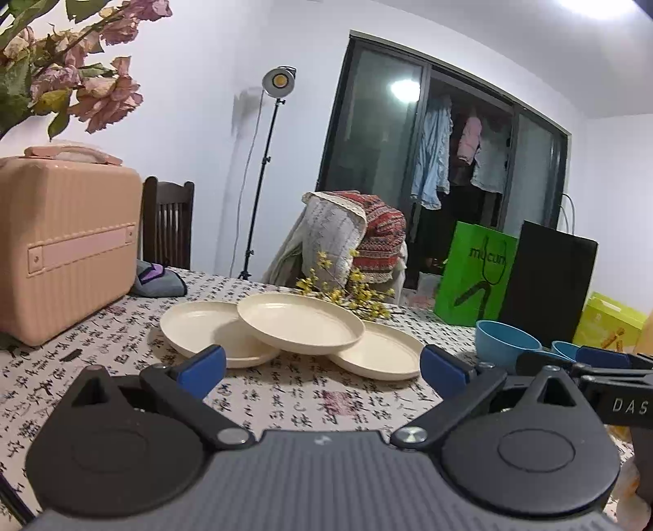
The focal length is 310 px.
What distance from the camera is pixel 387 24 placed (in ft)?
6.044

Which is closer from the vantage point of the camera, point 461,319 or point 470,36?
point 461,319

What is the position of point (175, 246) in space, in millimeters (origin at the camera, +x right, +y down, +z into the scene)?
(-592, -102, 1112)

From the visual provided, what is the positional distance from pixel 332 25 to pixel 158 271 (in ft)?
7.498

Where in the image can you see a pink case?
(61,241)

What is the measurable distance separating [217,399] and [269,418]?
67 millimetres

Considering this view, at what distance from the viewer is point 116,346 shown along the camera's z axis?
35.6 centimetres

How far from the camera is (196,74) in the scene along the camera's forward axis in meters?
0.946

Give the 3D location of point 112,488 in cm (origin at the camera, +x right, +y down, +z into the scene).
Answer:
(-3.9, 3.9, 3.4)

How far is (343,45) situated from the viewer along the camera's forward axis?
1863 mm

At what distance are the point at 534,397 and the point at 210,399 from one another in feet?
1.101

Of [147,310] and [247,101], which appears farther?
[247,101]

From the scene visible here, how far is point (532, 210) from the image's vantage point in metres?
2.466

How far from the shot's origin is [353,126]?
2.142 metres

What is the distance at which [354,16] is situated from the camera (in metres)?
1.802

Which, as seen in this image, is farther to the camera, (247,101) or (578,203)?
(578,203)

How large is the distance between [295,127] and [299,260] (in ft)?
3.602

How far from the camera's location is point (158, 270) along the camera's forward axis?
0.662m
